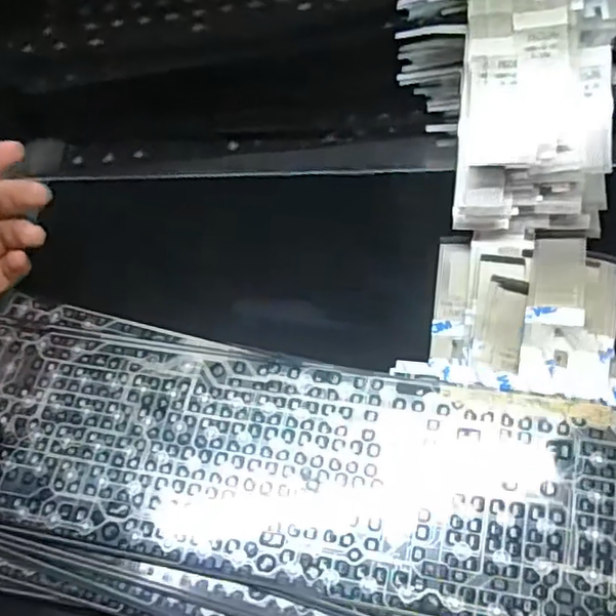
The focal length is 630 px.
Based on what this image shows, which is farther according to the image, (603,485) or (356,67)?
(356,67)

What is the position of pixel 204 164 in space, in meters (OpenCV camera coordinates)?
(-0.078, -0.106, 0.497)

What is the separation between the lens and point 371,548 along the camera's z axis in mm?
299

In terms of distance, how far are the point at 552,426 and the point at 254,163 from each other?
0.981 feet

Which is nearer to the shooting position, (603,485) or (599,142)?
(603,485)

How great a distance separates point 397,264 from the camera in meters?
0.523

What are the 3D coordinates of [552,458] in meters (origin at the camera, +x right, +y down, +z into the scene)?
(0.124, 0.076, 0.308)

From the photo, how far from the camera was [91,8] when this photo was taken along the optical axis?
18.90 inches

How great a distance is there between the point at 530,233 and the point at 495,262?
0.028 meters

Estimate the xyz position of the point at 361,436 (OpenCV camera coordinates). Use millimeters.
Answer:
(29, 70, 331)

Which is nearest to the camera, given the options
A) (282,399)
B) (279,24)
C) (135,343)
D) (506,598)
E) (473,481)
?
(506,598)

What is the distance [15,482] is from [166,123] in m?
0.274

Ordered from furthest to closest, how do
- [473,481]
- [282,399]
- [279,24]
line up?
1. [279,24]
2. [282,399]
3. [473,481]

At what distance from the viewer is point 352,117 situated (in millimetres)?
478

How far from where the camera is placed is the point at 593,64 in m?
0.359

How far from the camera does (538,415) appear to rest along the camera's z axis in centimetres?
32.0

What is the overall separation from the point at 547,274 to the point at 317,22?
0.217m

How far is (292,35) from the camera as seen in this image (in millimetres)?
439

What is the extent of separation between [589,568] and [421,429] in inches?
4.09

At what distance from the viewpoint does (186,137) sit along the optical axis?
0.489 metres

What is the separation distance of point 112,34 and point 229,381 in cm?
26.3

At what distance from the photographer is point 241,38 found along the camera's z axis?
1.465 feet

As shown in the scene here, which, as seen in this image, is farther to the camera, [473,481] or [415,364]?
[415,364]
